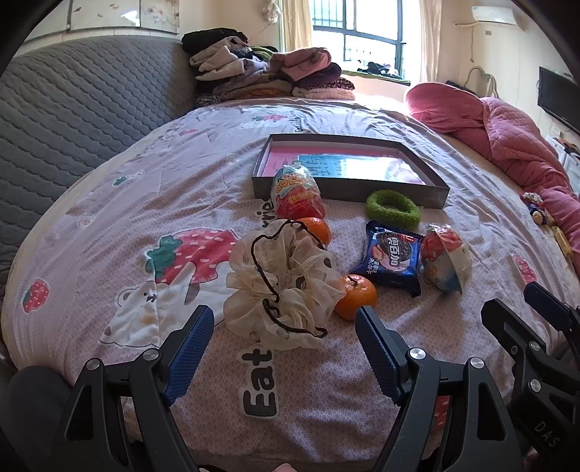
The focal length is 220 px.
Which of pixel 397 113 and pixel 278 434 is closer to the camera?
pixel 278 434

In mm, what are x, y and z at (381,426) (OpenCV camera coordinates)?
(65, 121, 107)

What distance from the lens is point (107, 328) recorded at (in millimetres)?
156

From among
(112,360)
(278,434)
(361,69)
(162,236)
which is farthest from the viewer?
(361,69)

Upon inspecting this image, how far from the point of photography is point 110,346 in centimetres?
14.6

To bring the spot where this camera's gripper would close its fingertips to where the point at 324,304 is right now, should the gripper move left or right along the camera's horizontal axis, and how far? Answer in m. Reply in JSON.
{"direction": "right", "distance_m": 0.026}

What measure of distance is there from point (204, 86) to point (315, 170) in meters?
1.27

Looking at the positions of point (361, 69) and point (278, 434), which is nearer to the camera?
point (278, 434)

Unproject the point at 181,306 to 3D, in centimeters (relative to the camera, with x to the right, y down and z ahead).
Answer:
(-9.4, 5.1, 18.0)

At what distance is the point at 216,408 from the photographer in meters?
0.12

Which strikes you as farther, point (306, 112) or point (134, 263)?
point (306, 112)

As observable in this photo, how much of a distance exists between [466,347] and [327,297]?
142mm

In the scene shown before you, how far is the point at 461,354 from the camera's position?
131mm

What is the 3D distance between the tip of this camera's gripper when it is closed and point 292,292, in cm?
2.0

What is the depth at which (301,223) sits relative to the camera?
19.3cm

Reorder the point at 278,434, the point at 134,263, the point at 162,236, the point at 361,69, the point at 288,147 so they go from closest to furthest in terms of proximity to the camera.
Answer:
the point at 278,434 → the point at 134,263 → the point at 162,236 → the point at 288,147 → the point at 361,69

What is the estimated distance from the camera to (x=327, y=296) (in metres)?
0.15

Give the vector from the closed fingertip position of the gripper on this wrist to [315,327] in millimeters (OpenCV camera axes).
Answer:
(19, 18, 12)

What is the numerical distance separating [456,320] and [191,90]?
1.54 meters

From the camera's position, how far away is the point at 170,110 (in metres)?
0.88

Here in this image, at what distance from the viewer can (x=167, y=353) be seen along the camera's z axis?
72 millimetres

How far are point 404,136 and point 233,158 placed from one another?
1.662 feet

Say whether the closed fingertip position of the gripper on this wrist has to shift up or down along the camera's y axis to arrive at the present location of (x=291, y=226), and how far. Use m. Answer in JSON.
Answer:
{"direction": "up", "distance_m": 0.054}

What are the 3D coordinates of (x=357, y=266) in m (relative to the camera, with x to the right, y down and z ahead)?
(0.066, 0.016, 0.202)

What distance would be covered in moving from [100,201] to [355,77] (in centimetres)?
304.6

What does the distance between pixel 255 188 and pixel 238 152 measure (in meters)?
0.18

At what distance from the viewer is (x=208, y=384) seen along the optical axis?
0.446 feet
